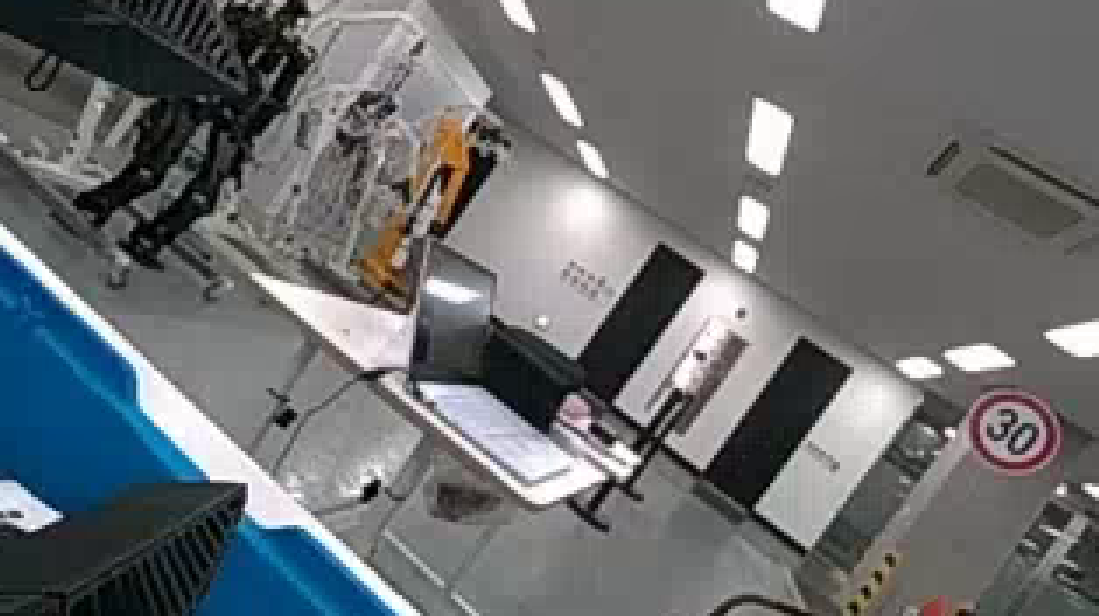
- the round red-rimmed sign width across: 1.6 ft.
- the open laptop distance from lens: 4.4 ft.
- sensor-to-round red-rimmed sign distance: 13.7 ft.
